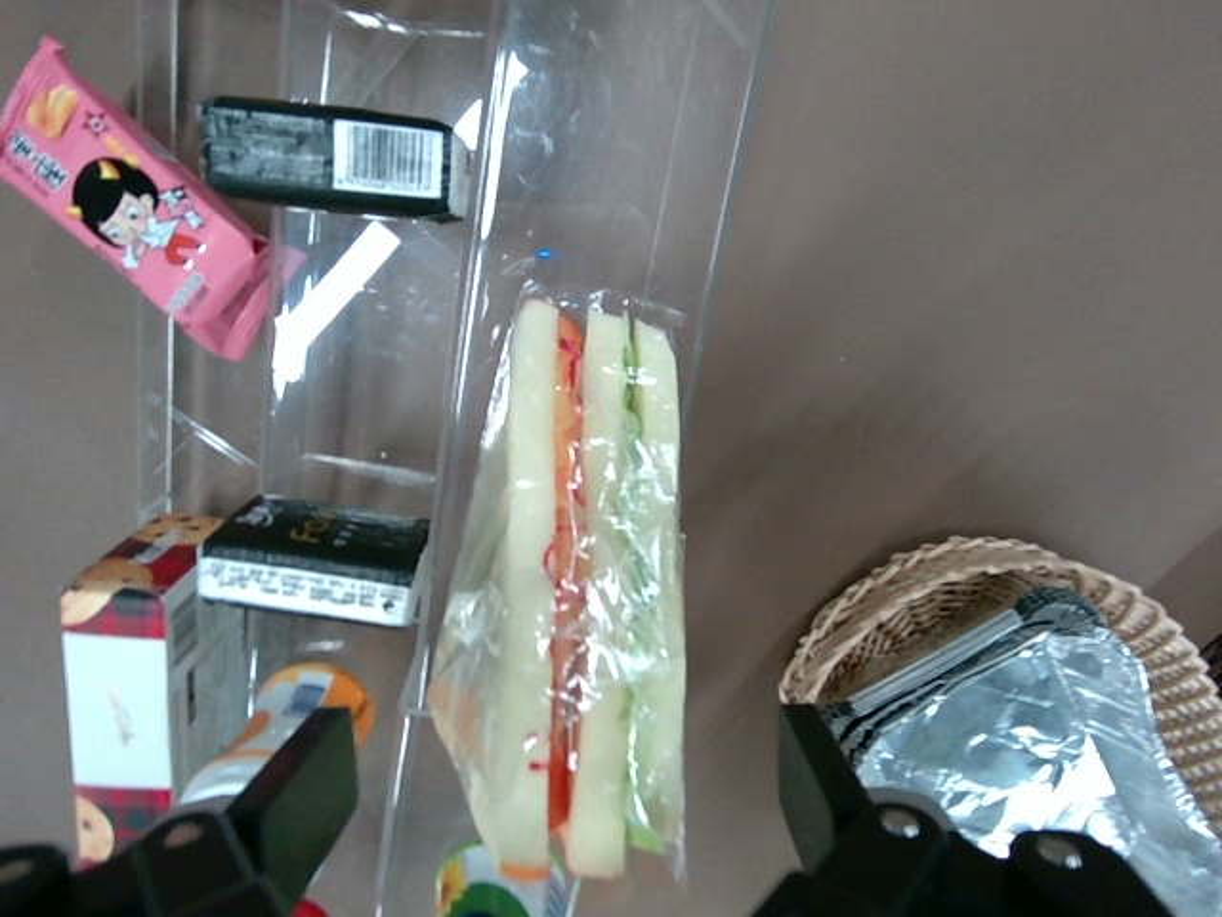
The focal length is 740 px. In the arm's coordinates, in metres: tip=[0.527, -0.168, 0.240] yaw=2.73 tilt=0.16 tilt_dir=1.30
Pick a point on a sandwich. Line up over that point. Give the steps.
Sandwich: pixel (573, 631)
Going straight down, the gripper lands at: (575, 673)
Error right in the picture ≈ -0.001 m
Error up in the picture ≈ 0.006 m
Picture right, in the arm's axes = (cos(yaw), sin(yaw)) = (cos(2.73), sin(2.73)) = (-0.916, 0.400)
Picture up, in the arm's axes = (-sin(yaw), cos(yaw)) = (-0.400, -0.916)
Move = error right × picture right + error up × picture up = -0.001 × (-0.916, 0.400) + 0.006 × (-0.400, -0.916) = (-0.001, -0.006) m
New position = tip + move = (0.527, -0.168) + (-0.001, -0.006) = (0.526, -0.174) m
Length of the move = √((-0.001)² + (-0.006)²) = 0.006 m
Lined up before moving (within 0.02 m)? 0.006 < 0.02, so yes
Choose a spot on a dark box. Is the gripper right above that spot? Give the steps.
Dark box: pixel (316, 560)
Going straight down, the gripper lands at: (575, 673)
Error right in the picture ≈ -0.096 m
Error up in the picture ≈ -0.010 m (as if seen from straight overhead; perspective puts the point's pixel above the landing spot)
Picture right, in the arm's axes = (cos(yaw), sin(yaw)) = (cos(2.73), sin(2.73)) = (-0.916, 0.400)
Picture up, in the arm's axes = (-sin(yaw), cos(yaw)) = (-0.400, -0.916)
Move = error right × picture right + error up × picture up = -0.096 × (-0.916, 0.400) + (-0.010) × (-0.400, -0.916) = (0.092, -0.029) m
New position = tip + move = (0.527, -0.168) + (0.092, -0.029) = (0.619, -0.197) m
Length of the move = √(0.092² + (-0.029)²) = 0.096 m
Lined up (within 0.02 m)? 0.096 ≥ 0.02, so no
